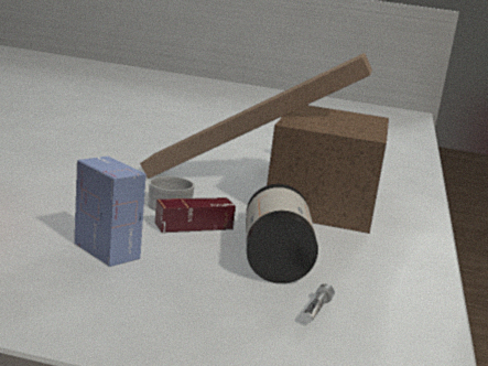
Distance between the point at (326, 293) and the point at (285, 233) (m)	0.052 m
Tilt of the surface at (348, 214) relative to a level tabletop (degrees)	90 degrees
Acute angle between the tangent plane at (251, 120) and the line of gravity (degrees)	0 degrees
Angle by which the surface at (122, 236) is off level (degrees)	90 degrees
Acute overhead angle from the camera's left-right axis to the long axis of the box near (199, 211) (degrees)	22 degrees
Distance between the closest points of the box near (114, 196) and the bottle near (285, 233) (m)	0.078 m
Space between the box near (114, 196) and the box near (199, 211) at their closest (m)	0.045 m
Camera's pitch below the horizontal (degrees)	18 degrees
